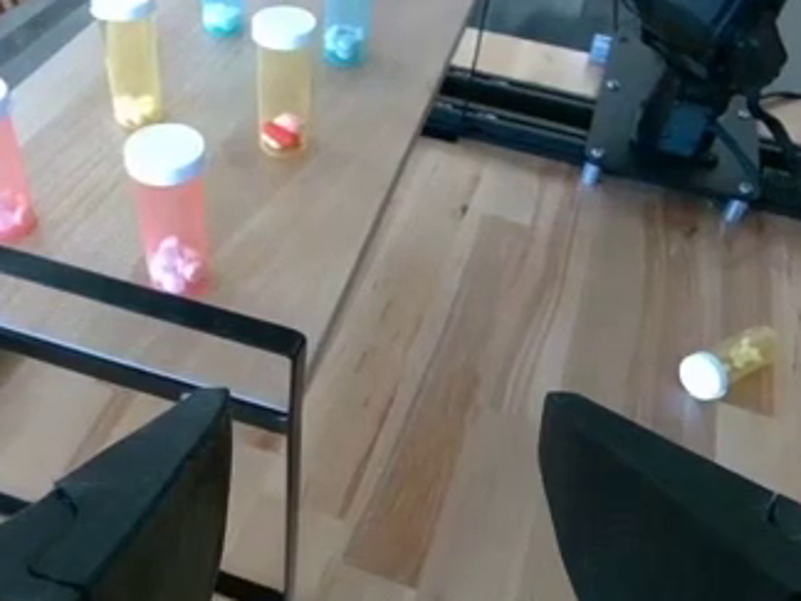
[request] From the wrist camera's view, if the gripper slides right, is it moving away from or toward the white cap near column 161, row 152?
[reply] Away from
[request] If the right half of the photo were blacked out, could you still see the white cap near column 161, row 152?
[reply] Yes
